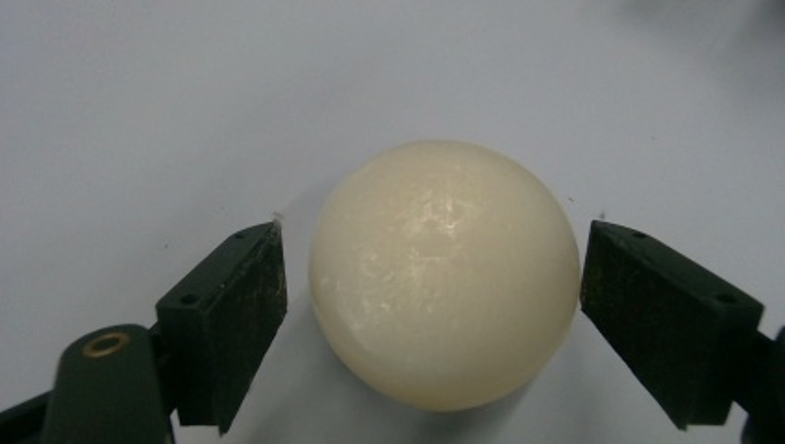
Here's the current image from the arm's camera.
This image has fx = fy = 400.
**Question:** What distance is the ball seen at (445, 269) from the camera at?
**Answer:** Looks like 9 cm.

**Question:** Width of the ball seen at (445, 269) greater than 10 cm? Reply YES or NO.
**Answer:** NO

